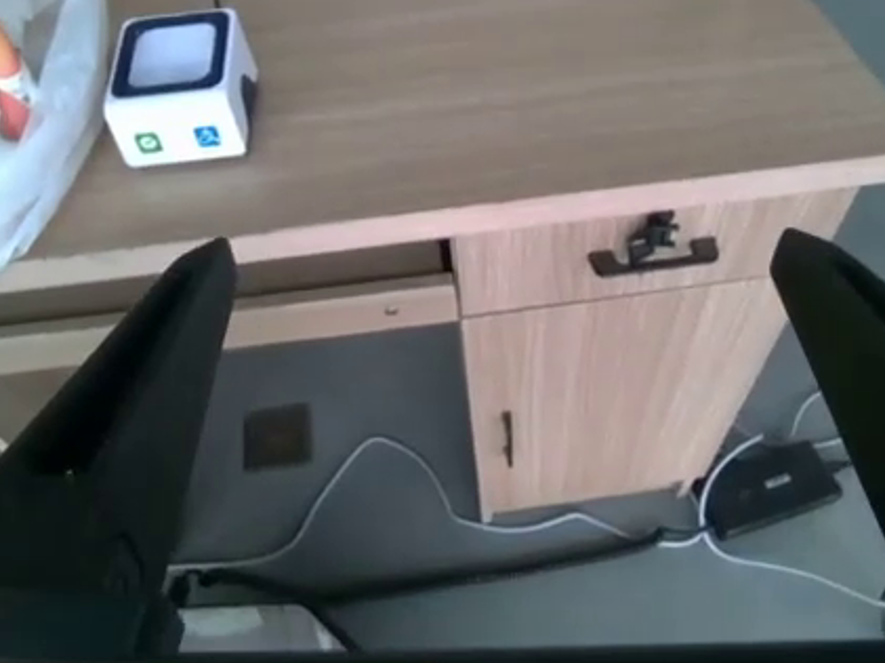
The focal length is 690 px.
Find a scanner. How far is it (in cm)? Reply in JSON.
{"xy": [177, 87], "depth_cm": 51.4}
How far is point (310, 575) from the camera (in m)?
1.038
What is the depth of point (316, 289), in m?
0.594
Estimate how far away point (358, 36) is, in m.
0.641
